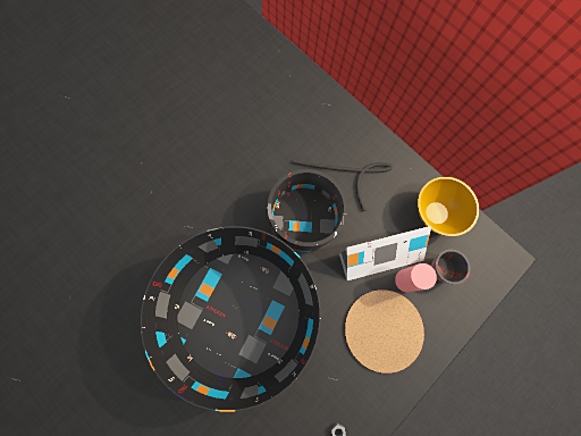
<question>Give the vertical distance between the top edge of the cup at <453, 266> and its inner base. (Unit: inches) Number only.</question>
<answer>1</answer>
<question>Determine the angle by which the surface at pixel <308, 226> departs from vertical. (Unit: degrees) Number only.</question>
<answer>90</answer>
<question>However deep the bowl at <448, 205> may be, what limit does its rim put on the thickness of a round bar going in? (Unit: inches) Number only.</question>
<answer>3</answer>
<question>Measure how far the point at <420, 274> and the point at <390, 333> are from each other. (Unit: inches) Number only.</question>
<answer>4</answer>
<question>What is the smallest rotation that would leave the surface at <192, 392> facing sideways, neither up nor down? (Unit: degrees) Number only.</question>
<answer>7</answer>
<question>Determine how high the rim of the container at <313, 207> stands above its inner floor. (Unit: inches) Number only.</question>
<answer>2</answer>
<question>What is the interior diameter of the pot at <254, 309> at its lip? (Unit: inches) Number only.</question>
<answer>8</answer>
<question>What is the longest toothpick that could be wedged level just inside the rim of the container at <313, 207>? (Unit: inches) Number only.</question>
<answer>4</answer>
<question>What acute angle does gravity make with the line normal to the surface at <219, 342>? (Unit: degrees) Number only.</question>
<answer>0</answer>
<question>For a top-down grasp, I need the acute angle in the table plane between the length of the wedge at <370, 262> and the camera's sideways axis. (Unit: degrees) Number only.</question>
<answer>15</answer>
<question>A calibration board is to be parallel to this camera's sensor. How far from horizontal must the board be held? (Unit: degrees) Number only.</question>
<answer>15</answer>
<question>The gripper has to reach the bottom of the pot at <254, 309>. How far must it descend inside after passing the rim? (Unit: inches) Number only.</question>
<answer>3</answer>
